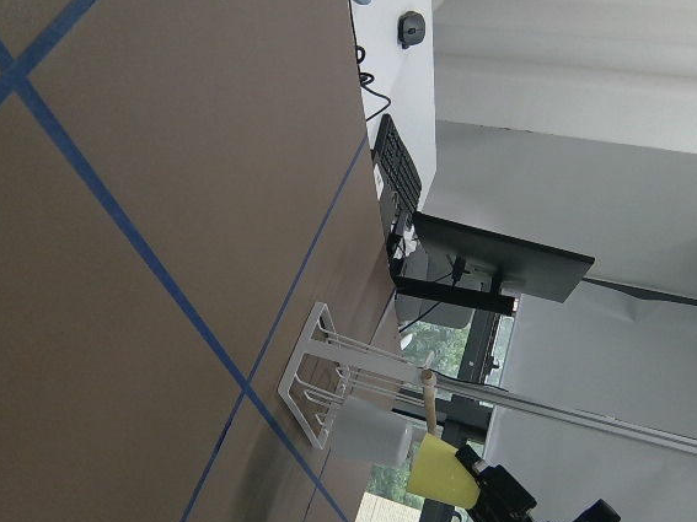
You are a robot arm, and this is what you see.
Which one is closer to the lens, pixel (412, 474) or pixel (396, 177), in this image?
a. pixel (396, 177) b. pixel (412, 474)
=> b. pixel (412, 474)
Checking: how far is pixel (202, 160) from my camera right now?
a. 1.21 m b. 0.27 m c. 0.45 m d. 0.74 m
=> c. 0.45 m
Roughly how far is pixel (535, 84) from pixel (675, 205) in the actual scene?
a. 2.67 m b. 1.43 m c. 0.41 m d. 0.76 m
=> d. 0.76 m
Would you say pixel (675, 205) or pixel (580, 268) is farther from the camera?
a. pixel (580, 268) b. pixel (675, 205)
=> b. pixel (675, 205)
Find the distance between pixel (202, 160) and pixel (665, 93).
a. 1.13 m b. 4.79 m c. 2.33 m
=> c. 2.33 m
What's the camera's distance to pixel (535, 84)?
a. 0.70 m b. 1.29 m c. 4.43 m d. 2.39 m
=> d. 2.39 m
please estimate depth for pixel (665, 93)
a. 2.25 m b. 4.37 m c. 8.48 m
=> a. 2.25 m
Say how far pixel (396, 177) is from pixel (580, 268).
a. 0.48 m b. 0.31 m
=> a. 0.48 m
